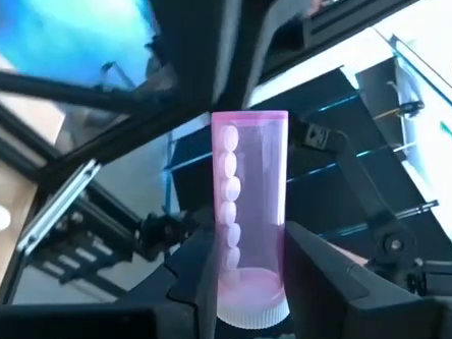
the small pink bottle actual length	6.4 cm
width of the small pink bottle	1.9 cm
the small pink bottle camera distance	9.2 cm
